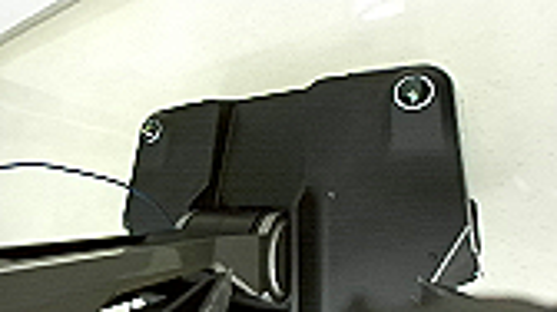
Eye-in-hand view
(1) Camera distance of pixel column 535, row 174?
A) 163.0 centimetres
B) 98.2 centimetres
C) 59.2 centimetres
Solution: C)
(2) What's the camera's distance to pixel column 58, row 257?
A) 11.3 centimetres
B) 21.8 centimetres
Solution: B)
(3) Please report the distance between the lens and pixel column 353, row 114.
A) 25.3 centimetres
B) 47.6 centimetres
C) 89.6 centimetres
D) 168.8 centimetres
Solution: B)
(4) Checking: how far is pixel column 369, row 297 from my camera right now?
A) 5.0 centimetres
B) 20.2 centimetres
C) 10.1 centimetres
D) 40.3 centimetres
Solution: D)
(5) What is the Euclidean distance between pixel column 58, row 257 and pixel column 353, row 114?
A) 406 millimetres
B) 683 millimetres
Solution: A)
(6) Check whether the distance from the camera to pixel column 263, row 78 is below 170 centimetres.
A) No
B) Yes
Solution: B)
